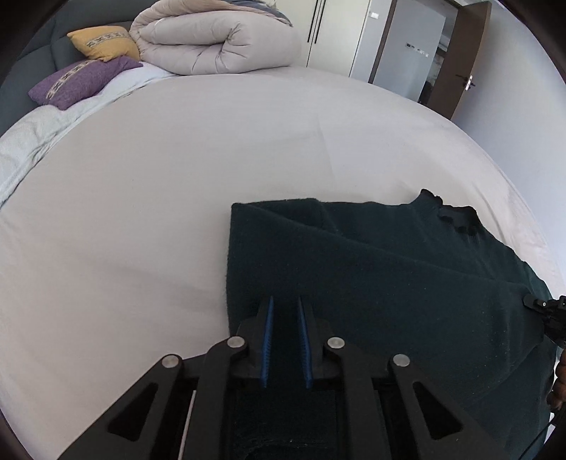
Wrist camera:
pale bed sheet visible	Y
